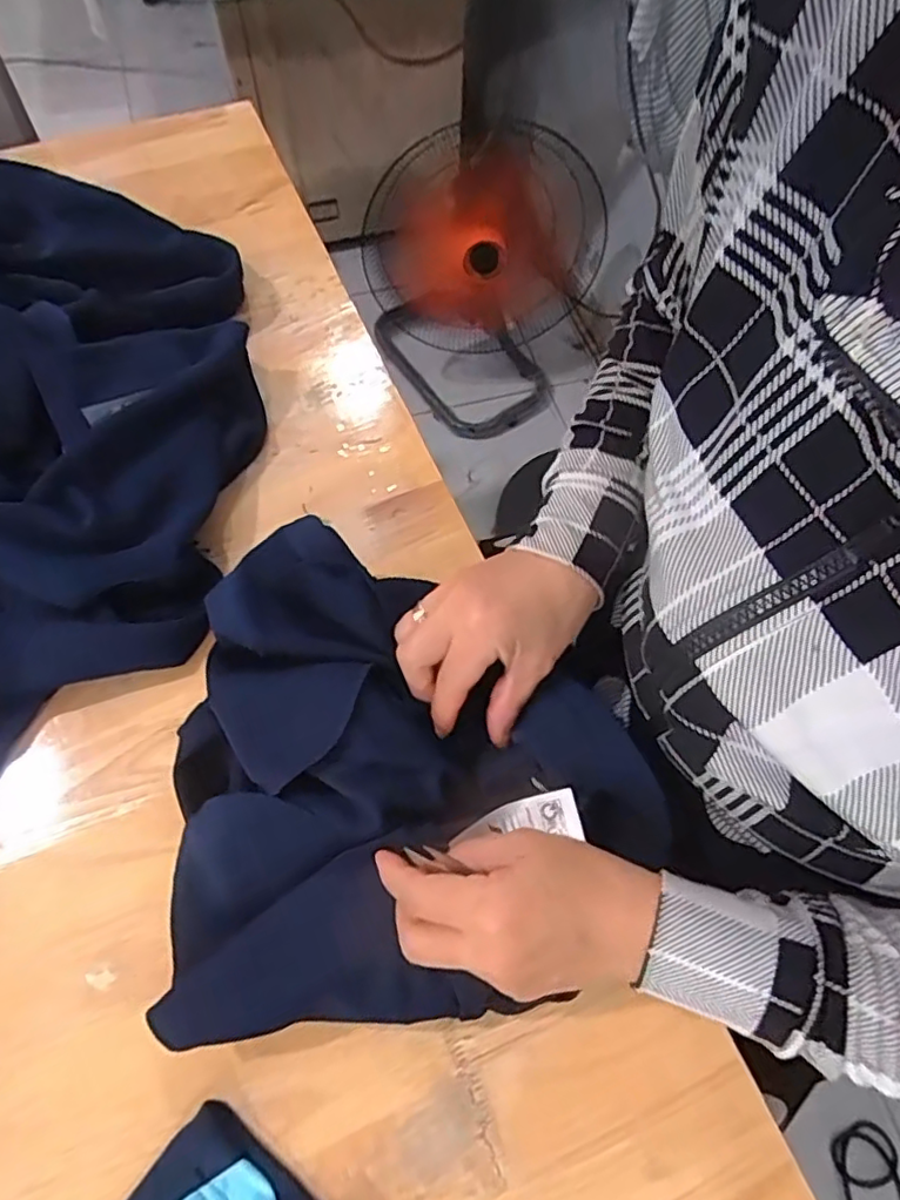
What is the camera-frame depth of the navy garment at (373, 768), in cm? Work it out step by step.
Edge pixels: (311, 515), (311, 1022)
Actual size across the view ≈ 27.5 cm
Apparent size = 1022 - 515 = 507 px
Focal length ≈ 680 px
Distance from the camera = focal length × actual size / apparent size = 680 × 27.5 / 507 = 36.9 cm
